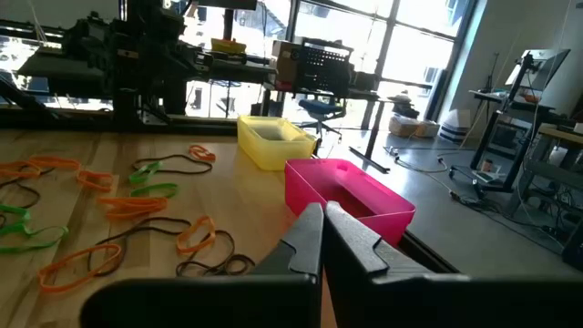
Along the gripper's pointing direction, the pink basket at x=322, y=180 lies ahead of the fingertips by 388mm.
